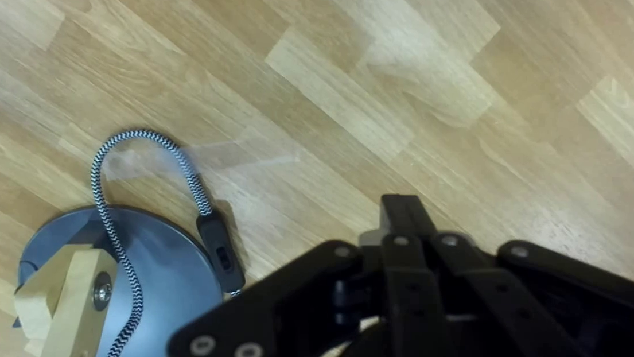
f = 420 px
Q: depth from camera for the spot at (455, 106)
A: Somewhere near 0.267 m.
Q: depth from camera for the spot at (63, 287)
A: Somewhere near 0.232 m.
Q: depth from camera for the spot at (511, 115)
A: Somewhere near 0.269 m.
Q: depth from camera for the spot at (216, 31)
A: Somewhere near 0.247 m.
Q: depth from camera for the spot at (44, 240)
A: Somewhere near 0.294 m.
Q: depth from camera for the spot at (311, 239)
A: Somewhere near 0.305 m.
Q: distance camera the spot at (70, 282)
A: It's 0.234 m away.
